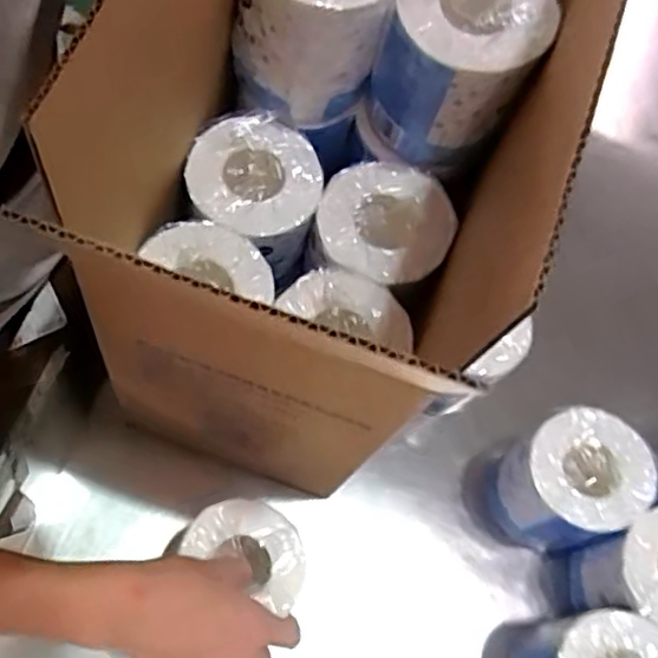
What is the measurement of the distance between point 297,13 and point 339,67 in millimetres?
52

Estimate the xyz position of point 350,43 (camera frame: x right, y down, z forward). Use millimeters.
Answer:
(12, -179, 478)

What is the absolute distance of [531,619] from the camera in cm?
63.8

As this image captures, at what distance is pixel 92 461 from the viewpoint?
632mm

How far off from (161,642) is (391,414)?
186 mm

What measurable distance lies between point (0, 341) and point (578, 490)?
1.480 feet

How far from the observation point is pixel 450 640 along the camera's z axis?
65.3 centimetres

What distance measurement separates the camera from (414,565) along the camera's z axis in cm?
69.3

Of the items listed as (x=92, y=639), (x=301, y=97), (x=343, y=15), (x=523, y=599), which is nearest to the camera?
(x=92, y=639)

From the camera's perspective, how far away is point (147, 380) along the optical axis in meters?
0.499

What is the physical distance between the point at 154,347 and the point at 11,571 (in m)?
0.151

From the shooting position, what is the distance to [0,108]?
32.1cm

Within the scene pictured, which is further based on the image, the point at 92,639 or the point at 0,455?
the point at 0,455

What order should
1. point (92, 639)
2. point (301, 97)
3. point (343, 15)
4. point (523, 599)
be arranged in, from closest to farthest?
point (92, 639) < point (343, 15) < point (301, 97) < point (523, 599)

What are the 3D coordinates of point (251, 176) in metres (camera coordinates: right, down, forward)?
(-0.055, -0.106, 0.517)

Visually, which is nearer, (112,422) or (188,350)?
(188,350)

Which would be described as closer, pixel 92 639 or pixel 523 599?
pixel 92 639

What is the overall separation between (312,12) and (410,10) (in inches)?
2.30

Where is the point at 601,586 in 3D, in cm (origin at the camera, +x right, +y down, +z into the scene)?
(21.3, 20.3, 59.9)

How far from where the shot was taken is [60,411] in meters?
0.648

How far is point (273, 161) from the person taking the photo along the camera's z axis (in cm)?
52.4

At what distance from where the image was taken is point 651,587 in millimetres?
560

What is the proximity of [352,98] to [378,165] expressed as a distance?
5.5 cm
